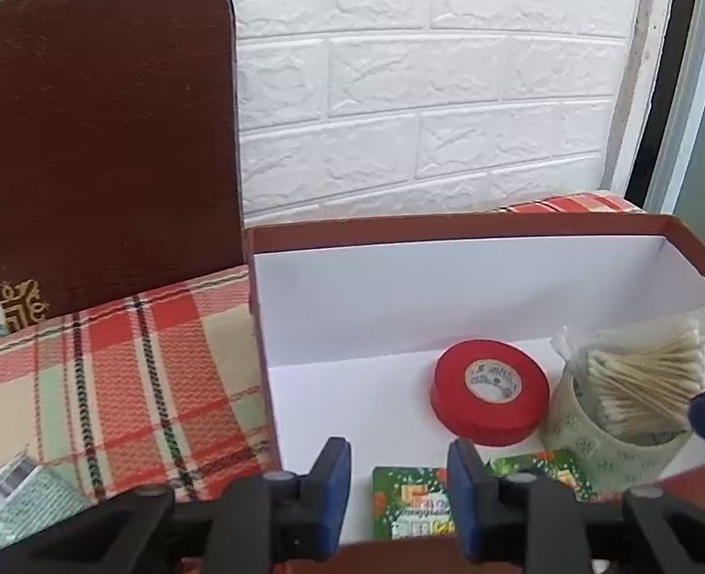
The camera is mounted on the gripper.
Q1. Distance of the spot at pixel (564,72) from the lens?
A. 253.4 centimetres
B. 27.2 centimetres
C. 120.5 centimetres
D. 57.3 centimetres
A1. D

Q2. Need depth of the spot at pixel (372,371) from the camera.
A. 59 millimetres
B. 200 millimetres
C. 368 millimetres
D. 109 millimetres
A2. C

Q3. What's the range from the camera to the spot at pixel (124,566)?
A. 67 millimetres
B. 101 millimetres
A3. A

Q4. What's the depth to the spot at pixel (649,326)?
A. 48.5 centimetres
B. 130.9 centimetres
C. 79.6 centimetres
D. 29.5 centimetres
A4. D

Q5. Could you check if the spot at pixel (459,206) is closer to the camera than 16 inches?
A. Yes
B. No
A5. B

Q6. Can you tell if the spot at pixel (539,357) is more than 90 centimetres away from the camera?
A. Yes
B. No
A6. B

